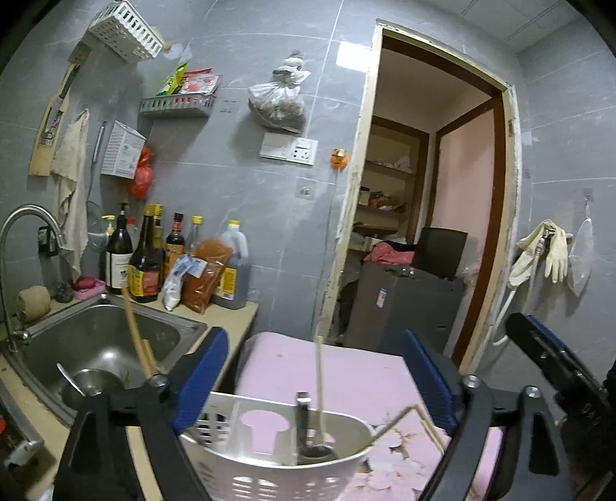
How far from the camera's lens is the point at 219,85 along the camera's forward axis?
2.290 ft

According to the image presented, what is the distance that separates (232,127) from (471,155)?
4.888 feet

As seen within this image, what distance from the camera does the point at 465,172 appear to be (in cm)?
136.7

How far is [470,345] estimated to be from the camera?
873 millimetres

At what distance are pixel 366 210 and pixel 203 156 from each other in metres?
1.594

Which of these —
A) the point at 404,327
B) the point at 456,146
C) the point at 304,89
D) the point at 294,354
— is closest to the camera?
the point at 294,354

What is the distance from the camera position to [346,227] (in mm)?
780

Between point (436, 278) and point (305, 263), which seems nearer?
point (305, 263)

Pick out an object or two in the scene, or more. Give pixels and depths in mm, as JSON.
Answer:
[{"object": "white utensil holder", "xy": [279, 470], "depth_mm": 122}]

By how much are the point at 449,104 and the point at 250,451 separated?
7.792ft

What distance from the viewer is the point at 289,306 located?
790 mm

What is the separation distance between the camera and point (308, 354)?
1.663 ft

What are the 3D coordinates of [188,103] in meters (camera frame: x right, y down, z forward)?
(-0.370, -0.461, 0.597)

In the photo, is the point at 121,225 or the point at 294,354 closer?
the point at 294,354

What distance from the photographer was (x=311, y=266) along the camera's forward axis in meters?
0.779

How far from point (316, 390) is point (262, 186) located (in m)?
0.596

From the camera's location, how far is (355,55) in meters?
0.698

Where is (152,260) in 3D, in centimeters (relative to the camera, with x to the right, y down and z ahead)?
(-42.8, 2.2, 57.6)
